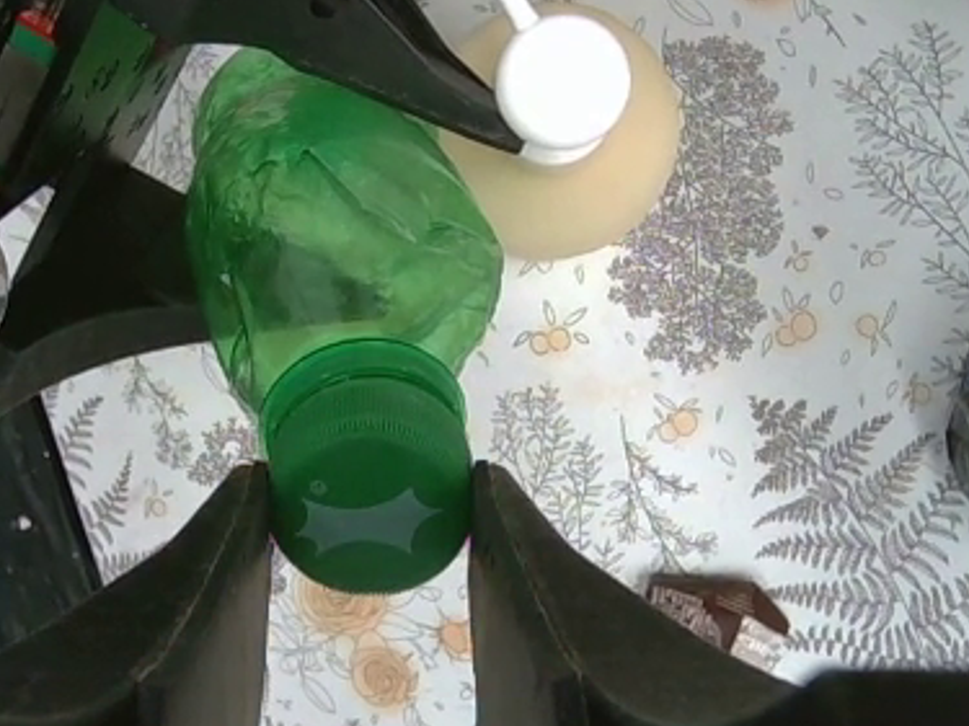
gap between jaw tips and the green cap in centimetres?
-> 1.6 cm
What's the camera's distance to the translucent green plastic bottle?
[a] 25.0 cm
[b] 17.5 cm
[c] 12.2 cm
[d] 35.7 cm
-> b
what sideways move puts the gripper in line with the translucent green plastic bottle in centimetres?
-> 0.5 cm left
